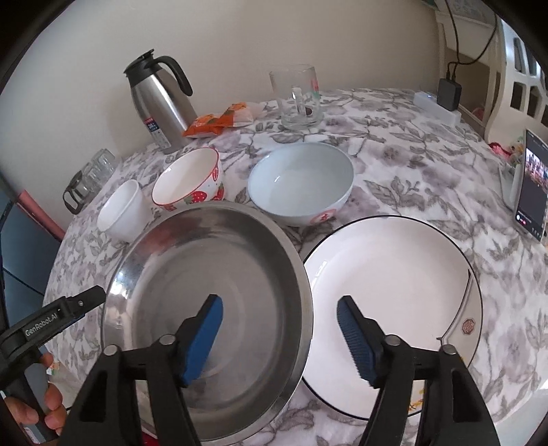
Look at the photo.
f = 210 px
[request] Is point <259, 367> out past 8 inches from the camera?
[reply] no
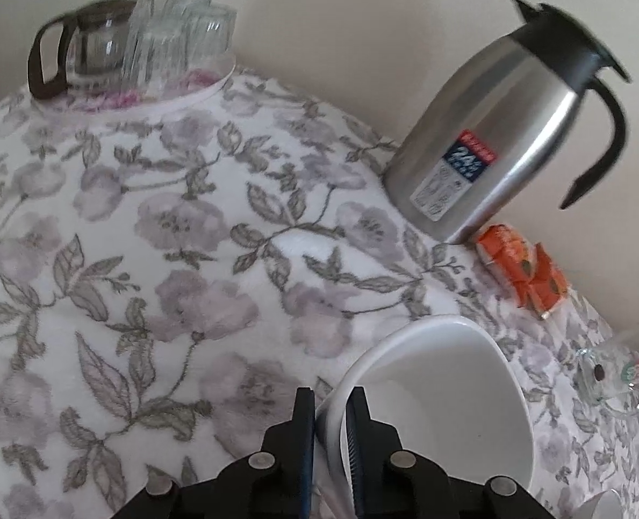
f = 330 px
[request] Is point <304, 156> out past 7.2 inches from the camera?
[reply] yes
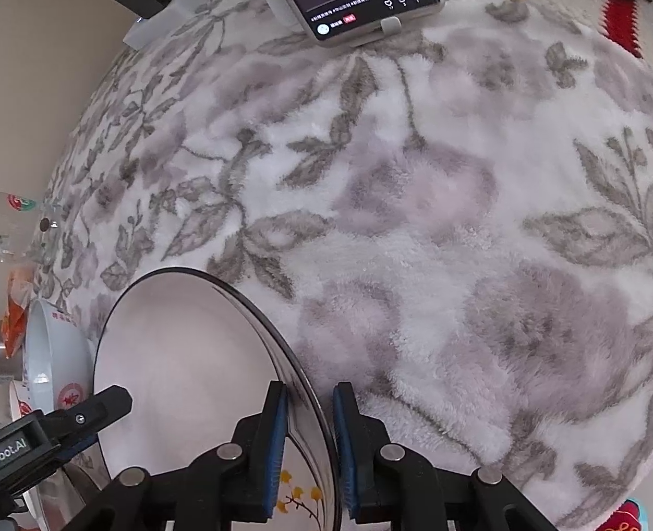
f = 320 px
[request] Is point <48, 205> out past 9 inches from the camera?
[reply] yes
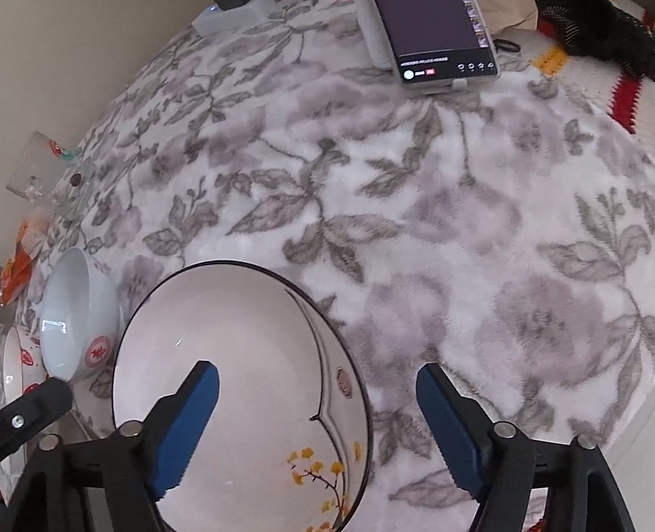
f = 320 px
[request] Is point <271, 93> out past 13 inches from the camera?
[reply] no
